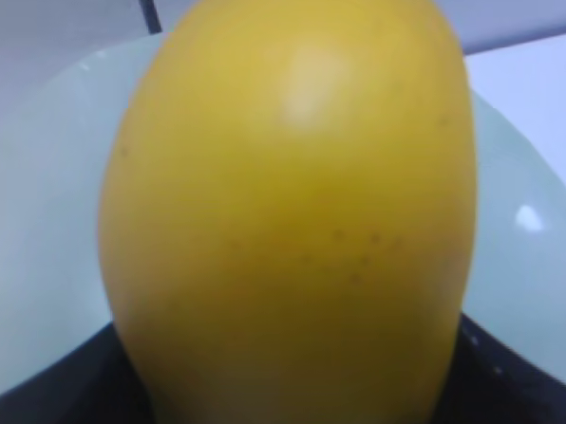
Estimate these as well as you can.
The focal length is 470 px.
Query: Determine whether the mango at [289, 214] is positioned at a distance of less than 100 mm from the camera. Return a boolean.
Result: true
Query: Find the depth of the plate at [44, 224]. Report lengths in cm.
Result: approximately 15.5 cm
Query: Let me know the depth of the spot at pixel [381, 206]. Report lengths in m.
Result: approximately 0.065 m
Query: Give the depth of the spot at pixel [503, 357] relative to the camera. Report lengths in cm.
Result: approximately 8.6 cm
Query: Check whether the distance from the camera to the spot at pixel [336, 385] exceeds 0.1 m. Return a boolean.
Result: false
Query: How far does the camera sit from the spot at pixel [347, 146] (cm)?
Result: approximately 6.3 cm
